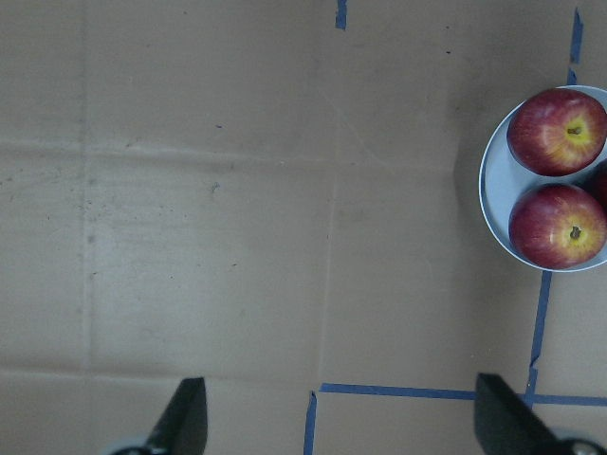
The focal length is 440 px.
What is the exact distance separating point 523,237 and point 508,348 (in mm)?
136

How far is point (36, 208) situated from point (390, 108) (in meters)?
0.37

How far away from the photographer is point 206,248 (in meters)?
0.46

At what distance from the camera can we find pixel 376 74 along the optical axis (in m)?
0.44

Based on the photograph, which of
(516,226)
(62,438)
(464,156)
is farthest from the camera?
(62,438)

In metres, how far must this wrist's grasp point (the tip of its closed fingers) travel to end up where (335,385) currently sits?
0.34

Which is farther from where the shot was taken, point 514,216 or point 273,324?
point 273,324

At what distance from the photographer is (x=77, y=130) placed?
43.9cm

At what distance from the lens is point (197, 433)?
0.441ft

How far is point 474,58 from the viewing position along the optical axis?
0.44m

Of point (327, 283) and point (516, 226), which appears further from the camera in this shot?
point (327, 283)

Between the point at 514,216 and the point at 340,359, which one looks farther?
the point at 340,359

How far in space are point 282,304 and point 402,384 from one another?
0.518 feet

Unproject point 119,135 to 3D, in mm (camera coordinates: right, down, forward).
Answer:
(-190, -90, 440)

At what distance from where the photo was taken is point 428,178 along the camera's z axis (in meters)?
0.45

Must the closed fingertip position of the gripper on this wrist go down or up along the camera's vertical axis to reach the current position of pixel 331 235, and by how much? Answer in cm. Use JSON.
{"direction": "up", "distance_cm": 4.9}

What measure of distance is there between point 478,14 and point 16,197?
500 mm

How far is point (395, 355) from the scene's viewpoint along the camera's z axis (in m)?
0.47

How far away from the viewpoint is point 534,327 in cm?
47.1

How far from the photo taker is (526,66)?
438 mm

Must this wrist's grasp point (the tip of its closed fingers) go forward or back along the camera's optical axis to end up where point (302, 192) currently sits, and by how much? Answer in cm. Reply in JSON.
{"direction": "forward", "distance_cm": 29.0}

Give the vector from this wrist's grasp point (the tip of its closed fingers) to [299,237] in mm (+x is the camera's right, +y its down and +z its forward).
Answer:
(-21, -47, 296)

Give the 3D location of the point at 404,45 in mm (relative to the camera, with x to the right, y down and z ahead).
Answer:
(94, -177, 434)

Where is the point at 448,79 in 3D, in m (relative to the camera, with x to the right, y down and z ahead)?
(0.139, -0.146, 0.438)

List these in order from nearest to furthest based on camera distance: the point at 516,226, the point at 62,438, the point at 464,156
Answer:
the point at 516,226, the point at 464,156, the point at 62,438

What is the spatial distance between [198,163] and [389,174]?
0.19 metres
